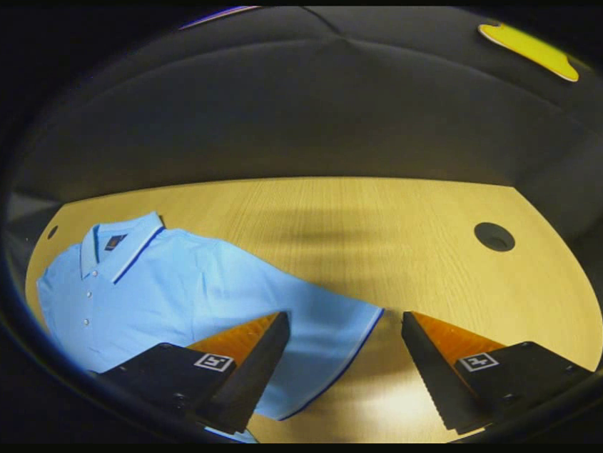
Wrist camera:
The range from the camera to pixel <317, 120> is two hundred twenty-nine millimetres.
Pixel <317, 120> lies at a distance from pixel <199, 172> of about two hundred fifteen millimetres.
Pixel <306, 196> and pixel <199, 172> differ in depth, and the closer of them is pixel <306, 196>.
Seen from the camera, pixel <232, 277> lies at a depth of one hundred eighty-eight millimetres.
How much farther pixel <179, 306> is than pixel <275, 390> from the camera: fifty-seven millimetres.
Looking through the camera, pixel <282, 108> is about two hundred fifteen millimetres away.
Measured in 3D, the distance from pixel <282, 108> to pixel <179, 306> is two hundred fifty-nine millimetres.
